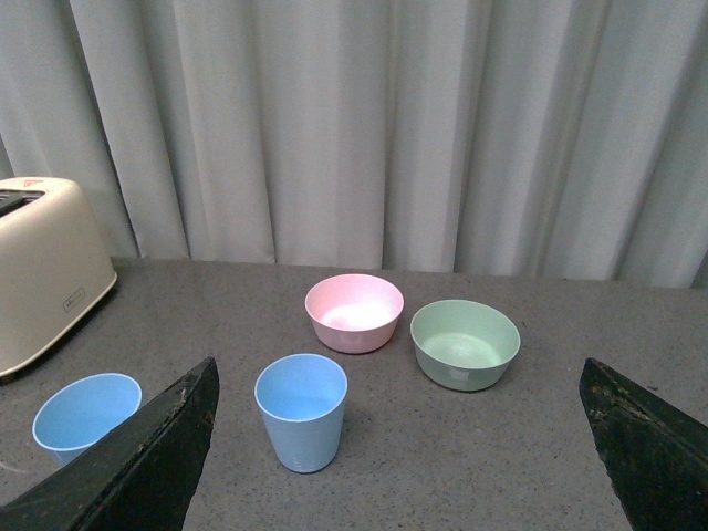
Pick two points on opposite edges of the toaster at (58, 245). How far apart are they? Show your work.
True size: about 20.3 cm
Endpoints: (58, 178), (58, 339)
Size in pixels = 339 - 178 = 161 px
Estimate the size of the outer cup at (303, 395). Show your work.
True size: about 9.7 cm
Endpoints: (289, 356), (328, 462)
Size in pixels = sqrt((328 - 289)^2 + (462 - 356)^2) = 113 px
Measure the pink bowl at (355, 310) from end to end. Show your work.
True size: about 11.1 cm
Endpoints: (309, 314), (399, 314)
Size in pixels = 399 - 309 = 90 px
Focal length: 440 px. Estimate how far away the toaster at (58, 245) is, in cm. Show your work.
Depth = focal length * true size / size in pixels = 440 * 20.3 / 161 = 55.5 cm
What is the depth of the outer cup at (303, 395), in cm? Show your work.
Depth = focal length * true size / size in pixels = 440 * 9.7 / 113 = 37.8 cm
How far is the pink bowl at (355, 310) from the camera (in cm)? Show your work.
Depth = focal length * true size / size in pixels = 440 * 11.1 / 90 = 54.3 cm
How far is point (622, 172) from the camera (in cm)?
59.9
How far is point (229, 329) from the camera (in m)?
0.561
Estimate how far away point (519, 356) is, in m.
0.514
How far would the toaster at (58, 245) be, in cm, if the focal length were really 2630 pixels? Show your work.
Depth = focal length * true size / size in pixels = 2630 * 20.3 / 161 = 331.6 cm
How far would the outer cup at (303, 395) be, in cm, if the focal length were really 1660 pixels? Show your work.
Depth = focal length * true size / size in pixels = 1660 * 9.7 / 113 = 142.5 cm
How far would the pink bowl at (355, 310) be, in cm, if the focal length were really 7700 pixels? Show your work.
Depth = focal length * true size / size in pixels = 7700 * 11.1 / 90 = 949.7 cm
